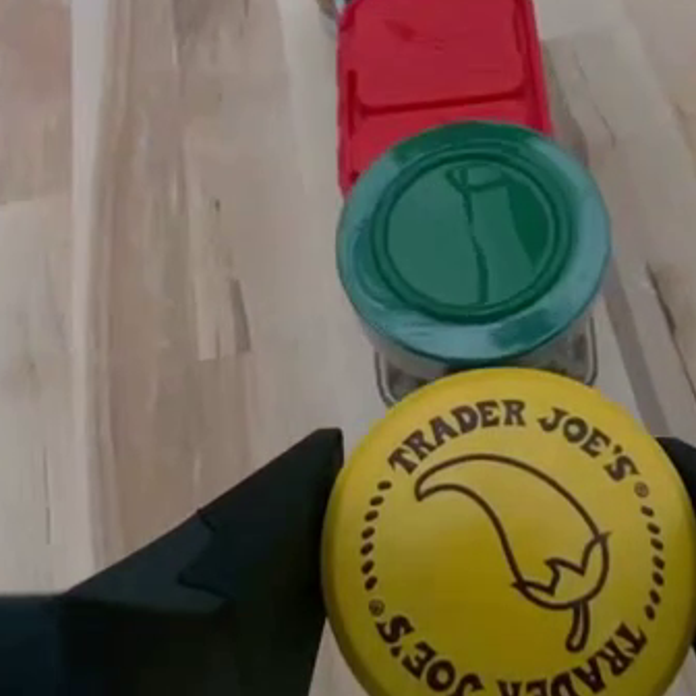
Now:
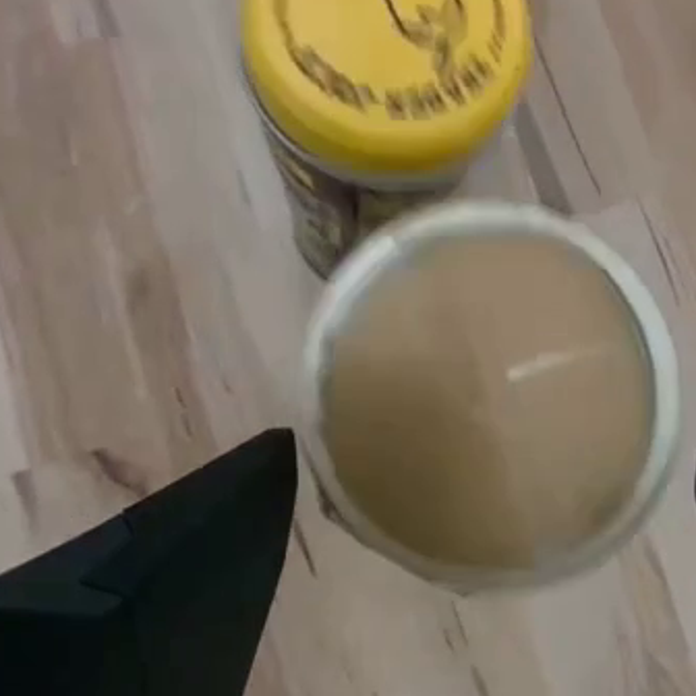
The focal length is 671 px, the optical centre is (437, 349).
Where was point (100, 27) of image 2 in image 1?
[242, 345]
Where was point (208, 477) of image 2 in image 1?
on the gripper
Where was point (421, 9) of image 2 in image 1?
[544, 552]
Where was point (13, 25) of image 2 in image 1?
[165, 344]
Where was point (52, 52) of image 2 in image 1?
[195, 370]
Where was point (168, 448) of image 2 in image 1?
out of view
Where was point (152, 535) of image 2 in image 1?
on the gripper
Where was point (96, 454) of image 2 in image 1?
out of view
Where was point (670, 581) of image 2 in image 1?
out of view
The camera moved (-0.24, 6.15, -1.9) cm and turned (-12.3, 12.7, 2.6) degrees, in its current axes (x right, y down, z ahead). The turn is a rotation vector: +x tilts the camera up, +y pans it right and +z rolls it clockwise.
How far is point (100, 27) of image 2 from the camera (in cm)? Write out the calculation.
Same point in image 1: (242, 345)
Lens distortion: small
Corrected for the turn = (242, 345) rotated by (12.3, -12.7, -2.6) degrees = (55, 204)
Parallax in y = 204 - 27 = 177 px
Pixels from centre = 204 - 349 = -145 px
Depth = (focal length * move down - pixels from centre * move ahead) / parallax = (671 * 6.15 - (-145) * (-1.9)) / 177 = (4126.65 - 275.5) / 177 = 3851.15 / 177 = 21.8 cm
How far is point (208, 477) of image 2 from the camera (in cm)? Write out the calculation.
Same point in image 1: it moves with the camera, so can't triangulate
Estimated depth ≈ 8.5 cm
